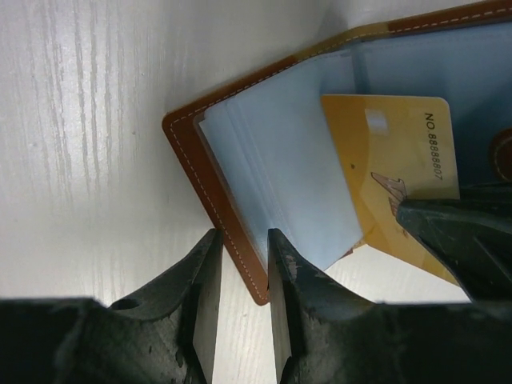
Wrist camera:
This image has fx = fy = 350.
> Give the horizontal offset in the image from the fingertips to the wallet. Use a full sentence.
In the left-right direction, the wallet is displaced from the claw by 70 mm to the right.
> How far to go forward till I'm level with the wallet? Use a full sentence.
The wallet lies ahead of the gripper tips, along the gripper axis, by 11 mm.
